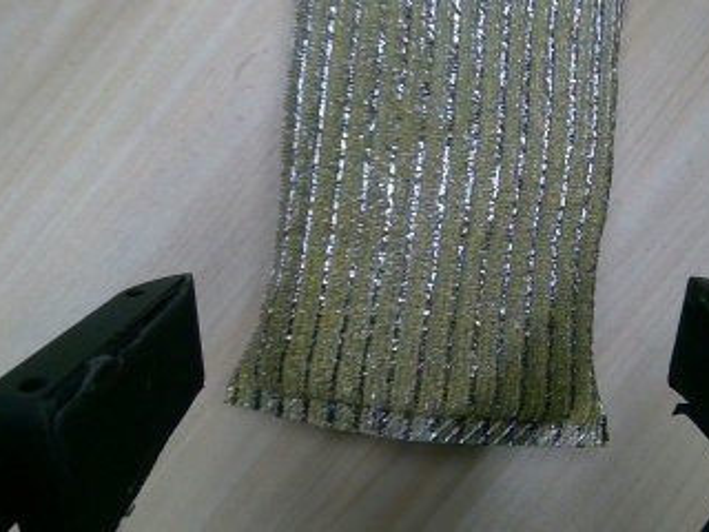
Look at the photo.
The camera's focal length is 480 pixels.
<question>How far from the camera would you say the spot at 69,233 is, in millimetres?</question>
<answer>Approximately 139 mm.</answer>
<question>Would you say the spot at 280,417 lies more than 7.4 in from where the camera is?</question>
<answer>No.</answer>
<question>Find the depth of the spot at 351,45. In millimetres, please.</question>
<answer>Approximately 133 mm.</answer>
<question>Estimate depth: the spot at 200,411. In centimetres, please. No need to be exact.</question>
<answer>Approximately 13 cm.</answer>
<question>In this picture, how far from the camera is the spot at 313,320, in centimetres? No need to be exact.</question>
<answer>Approximately 13 cm.</answer>
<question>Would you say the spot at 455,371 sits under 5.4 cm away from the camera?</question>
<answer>No.</answer>
